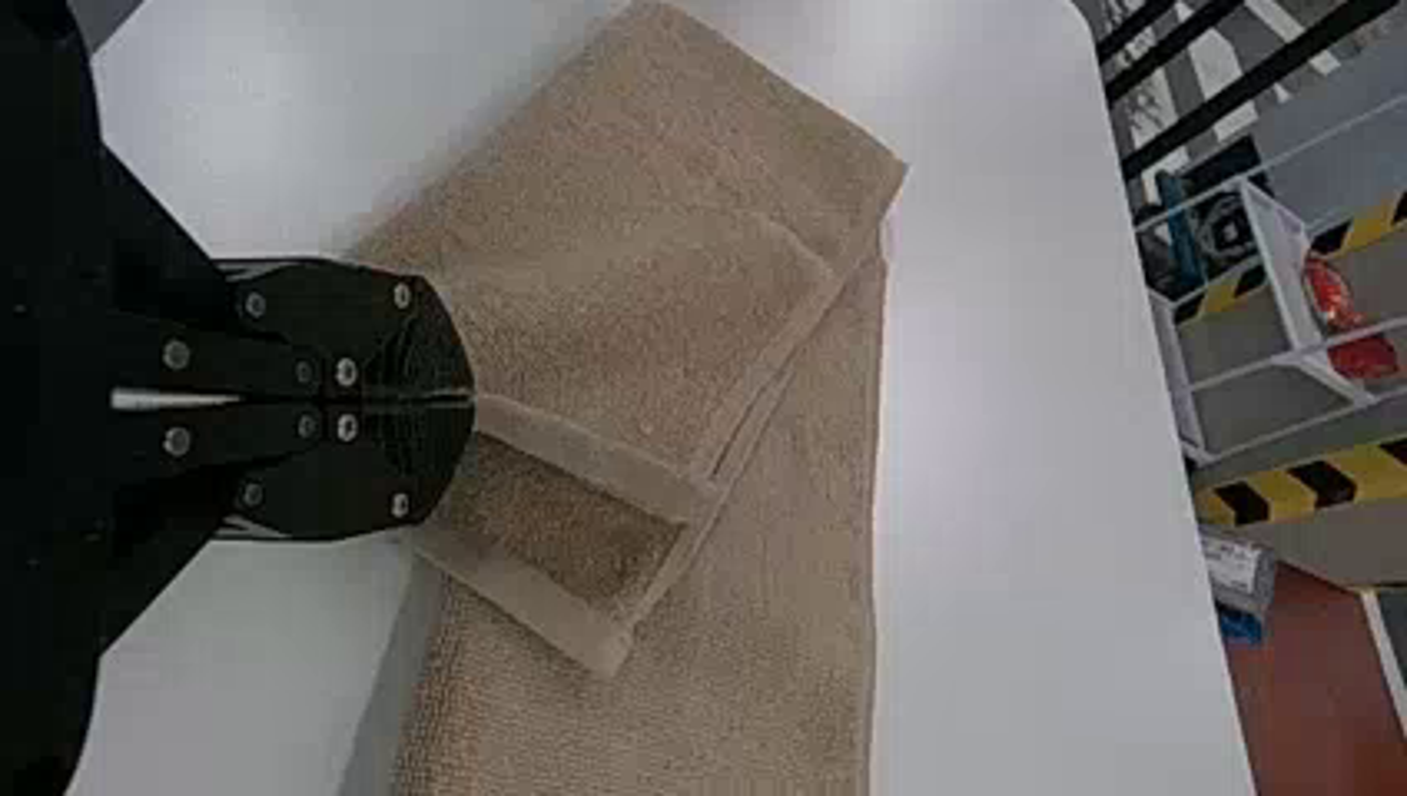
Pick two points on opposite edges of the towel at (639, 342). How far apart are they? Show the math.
Actual span ~ 16.0 cm
Edge pixels: (423, 199), (766, 427)
Span in pixels = sqrt((766 - 423)**2 + (427 - 199)**2) = 412 px
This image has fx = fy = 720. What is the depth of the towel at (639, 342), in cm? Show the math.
Distance from the camera = focal length * actual span / span in pixels = 720 * 16.0 / 412 = 28.0 cm
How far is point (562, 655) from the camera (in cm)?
23.2
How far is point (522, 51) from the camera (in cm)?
33.4
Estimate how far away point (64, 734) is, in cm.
10.6
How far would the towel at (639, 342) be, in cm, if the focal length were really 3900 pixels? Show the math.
Distance from the camera = focal length * actual span / span in pixels = 3900 * 16.0 / 412 = 151.5 cm
